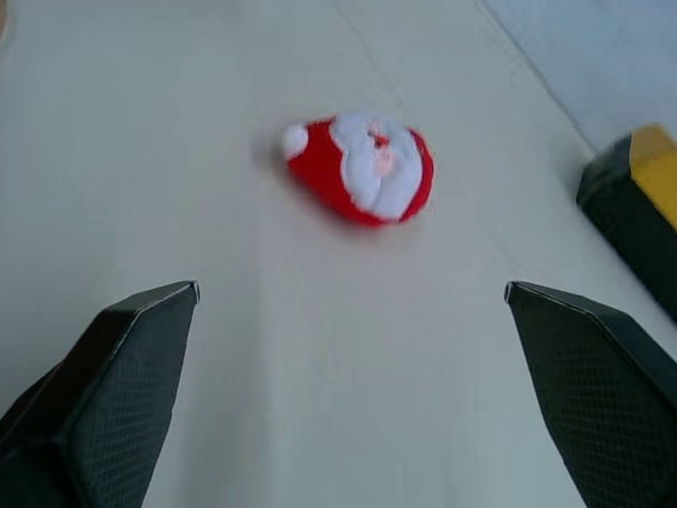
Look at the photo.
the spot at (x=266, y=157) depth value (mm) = 226
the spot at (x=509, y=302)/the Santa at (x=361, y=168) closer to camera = spot at (x=509, y=302)
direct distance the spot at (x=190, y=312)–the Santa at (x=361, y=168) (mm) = 137
